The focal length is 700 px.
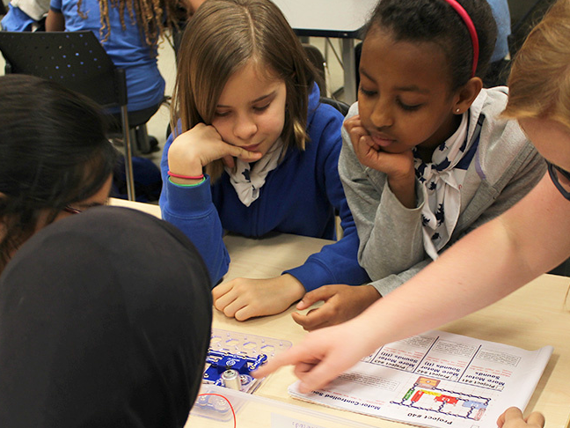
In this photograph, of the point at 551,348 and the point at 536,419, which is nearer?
the point at 536,419

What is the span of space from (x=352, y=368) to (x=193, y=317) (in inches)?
25.5

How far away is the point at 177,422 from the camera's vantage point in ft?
1.55

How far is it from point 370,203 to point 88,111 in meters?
0.60

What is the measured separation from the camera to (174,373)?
46 centimetres

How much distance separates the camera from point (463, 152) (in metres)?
1.25

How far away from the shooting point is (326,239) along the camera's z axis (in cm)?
178

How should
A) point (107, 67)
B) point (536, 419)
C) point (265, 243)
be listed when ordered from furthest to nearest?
point (107, 67), point (265, 243), point (536, 419)

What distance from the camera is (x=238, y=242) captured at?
1.58 m

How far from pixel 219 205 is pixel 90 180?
736 mm

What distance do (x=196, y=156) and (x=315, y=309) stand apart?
409mm

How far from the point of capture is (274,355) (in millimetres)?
1121

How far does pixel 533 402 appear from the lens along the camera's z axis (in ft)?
3.15

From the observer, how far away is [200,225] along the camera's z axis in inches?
54.4

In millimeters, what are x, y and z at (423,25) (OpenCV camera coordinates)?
(221, -300, 1115)

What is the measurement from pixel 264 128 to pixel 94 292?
1052mm

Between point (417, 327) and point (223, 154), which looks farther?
point (223, 154)

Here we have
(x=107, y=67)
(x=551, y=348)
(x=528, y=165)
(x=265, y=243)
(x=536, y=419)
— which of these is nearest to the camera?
(x=536, y=419)

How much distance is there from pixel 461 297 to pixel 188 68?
28.7 inches

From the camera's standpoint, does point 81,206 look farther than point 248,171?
No

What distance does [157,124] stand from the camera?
429 cm

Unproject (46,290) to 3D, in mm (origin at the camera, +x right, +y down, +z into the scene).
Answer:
(-140, 45, 426)

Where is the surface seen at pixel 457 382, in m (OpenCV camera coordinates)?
(0.25, 0.25, 1.00)
